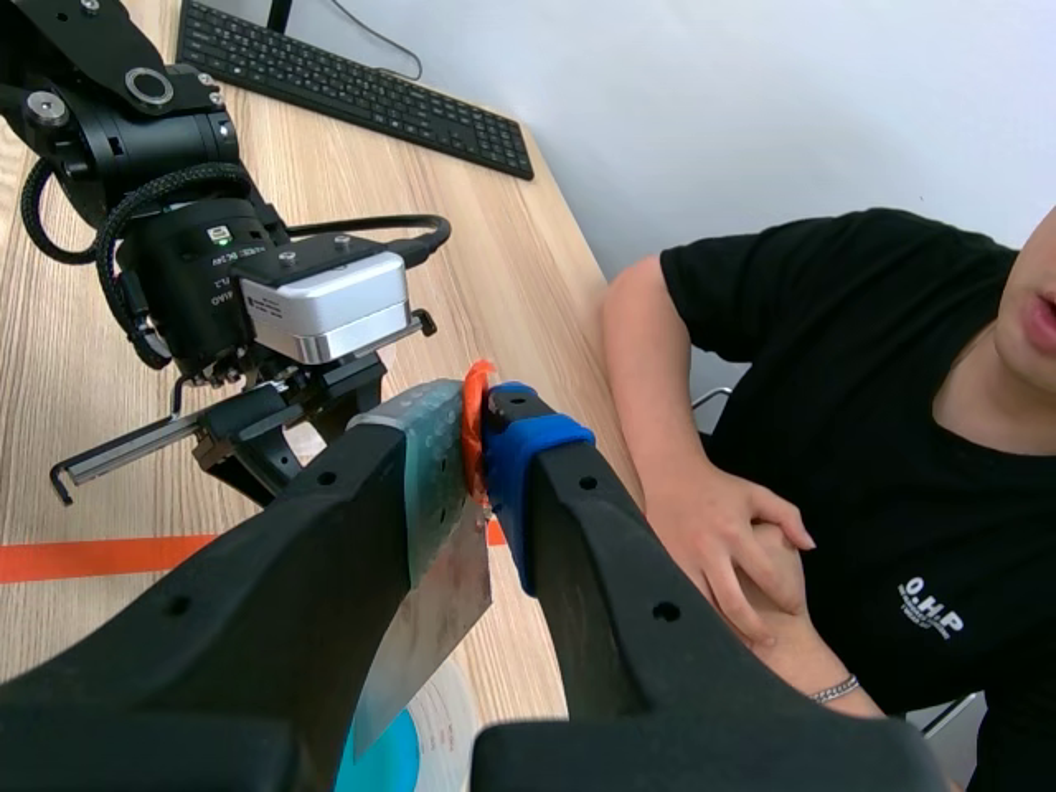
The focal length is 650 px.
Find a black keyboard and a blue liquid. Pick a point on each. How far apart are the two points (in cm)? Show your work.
Black keyboard: pixel (243, 53), depth ≈ 67.3 cm
Blue liquid: pixel (386, 768), depth ≈ 31.6 cm
Difference in the image plane ≈ 59.2 cm
Depth difference = 67.3 − 31.6 = 35.7 cm
Straight-line distance = √(difference in the image plane² + depth difference²) = √(59.2² + 35.7²) = 69.1 cm
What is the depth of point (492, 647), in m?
0.414
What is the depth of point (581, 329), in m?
0.692
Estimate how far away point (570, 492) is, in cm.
8.9
